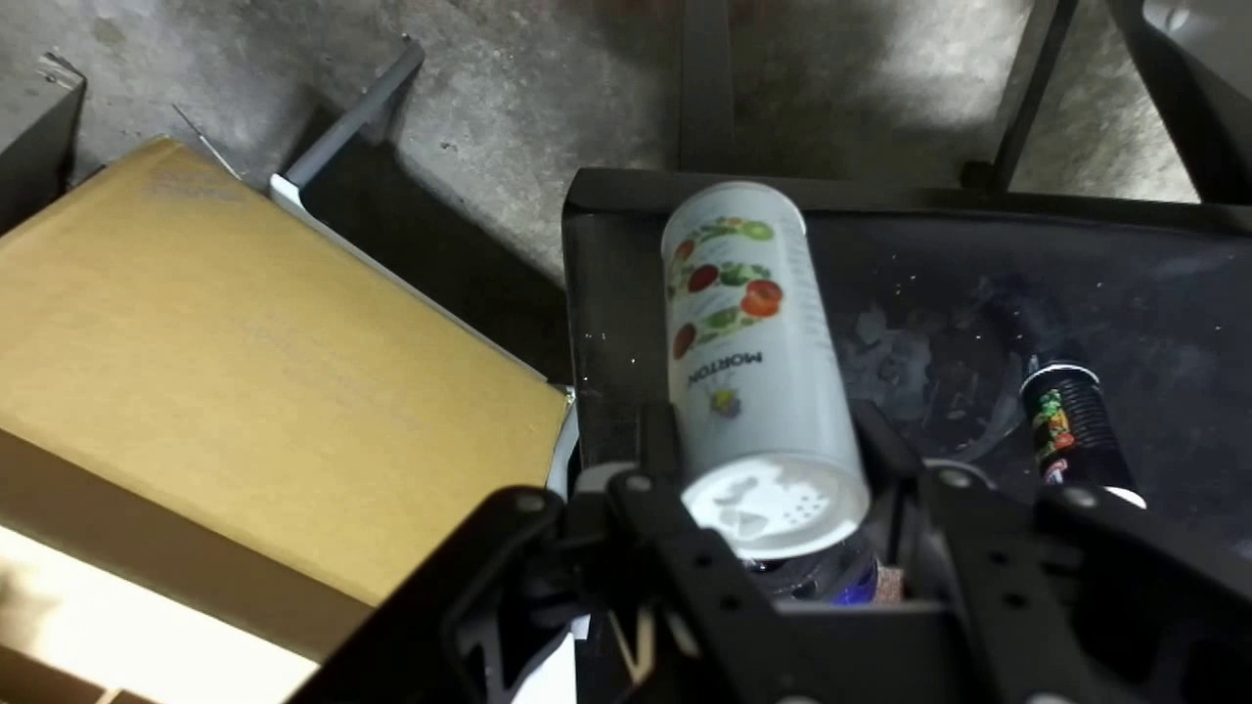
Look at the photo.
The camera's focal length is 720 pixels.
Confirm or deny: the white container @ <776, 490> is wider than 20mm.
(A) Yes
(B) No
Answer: A
